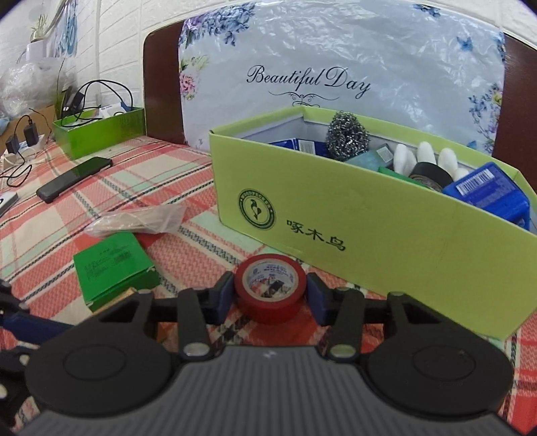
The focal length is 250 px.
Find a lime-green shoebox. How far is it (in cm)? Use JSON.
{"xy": [385, 233], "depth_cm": 14.0}
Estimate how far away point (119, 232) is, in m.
0.190
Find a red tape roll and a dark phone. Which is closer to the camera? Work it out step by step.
Red tape roll: at (269, 282), depth ≈ 15.3 cm
Dark phone: at (96, 164), depth ≈ 35.8 cm
Compare the depths: 15.3 < 35.8
Closer to the camera: red tape roll
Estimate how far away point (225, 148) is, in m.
0.182
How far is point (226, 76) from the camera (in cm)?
33.8
